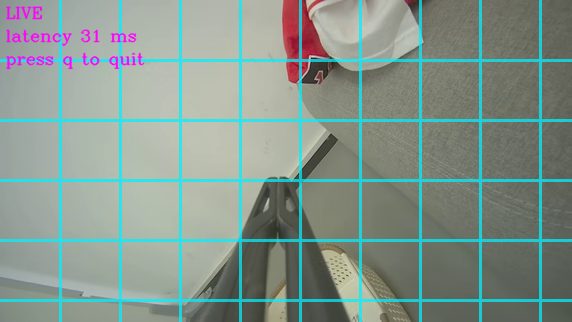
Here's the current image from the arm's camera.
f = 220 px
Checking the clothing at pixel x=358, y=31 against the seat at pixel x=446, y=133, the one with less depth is the seat.
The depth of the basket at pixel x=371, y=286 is 38.0cm.
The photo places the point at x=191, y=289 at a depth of 101.0cm.
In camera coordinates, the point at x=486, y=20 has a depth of 15.0cm.
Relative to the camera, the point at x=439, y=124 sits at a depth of 17.4cm.
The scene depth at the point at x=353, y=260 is 42.8cm.
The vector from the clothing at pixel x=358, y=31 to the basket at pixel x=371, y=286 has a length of 38.5cm.
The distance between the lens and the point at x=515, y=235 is 14.1cm.
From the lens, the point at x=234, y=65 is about 55.5cm away.
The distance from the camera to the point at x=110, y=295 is 84.5cm.
